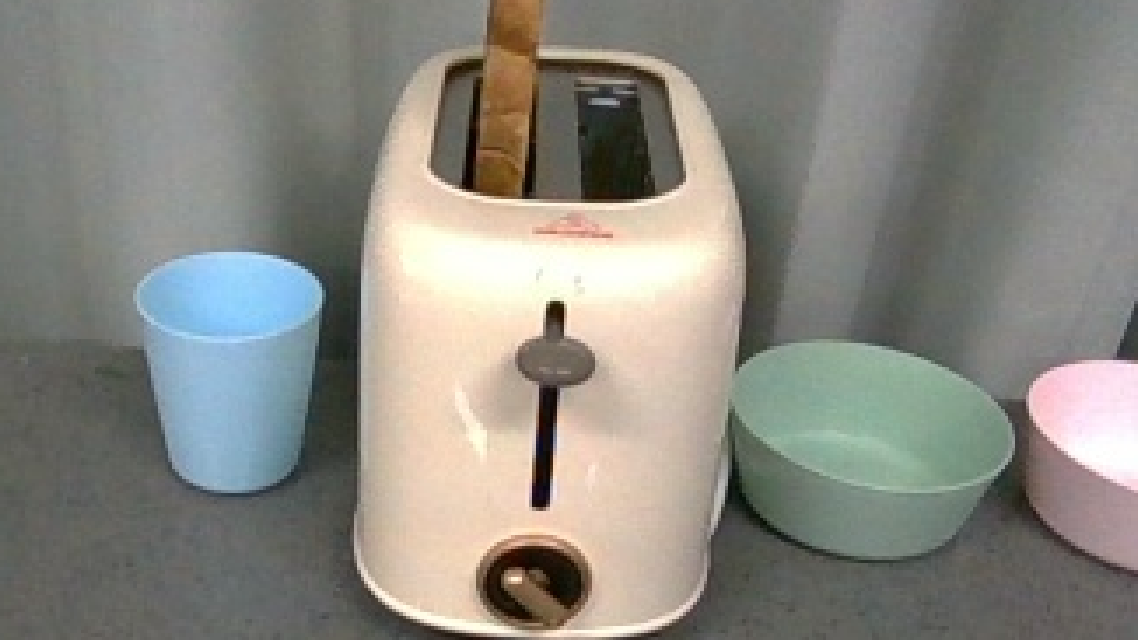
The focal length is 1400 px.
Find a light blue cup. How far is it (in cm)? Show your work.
Pixel: (250, 410)
Endpoints: (227, 253), (227, 491)
Span in the image = 491 - 253 = 238 px
Actual span ≈ 10.6 cm
Distance = focal length · actual span / span in the image = 1400 · 10.6 / 238 = 62.4 cm
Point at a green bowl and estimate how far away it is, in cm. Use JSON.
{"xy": [873, 445], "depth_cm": 64.9}
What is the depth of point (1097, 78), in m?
0.58
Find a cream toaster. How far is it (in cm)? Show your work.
Pixel: (544, 323)
Endpoints: (362, 339), (733, 352)
Span in the image = √((733 - 362)² + (352 - 339)²) = 371 px
Actual span ≈ 12.2 cm
Distance = focal length · actual span / span in the image = 1400 · 12.2 / 371 = 46.0 cm
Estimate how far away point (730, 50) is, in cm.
63.1
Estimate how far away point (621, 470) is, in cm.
46.5
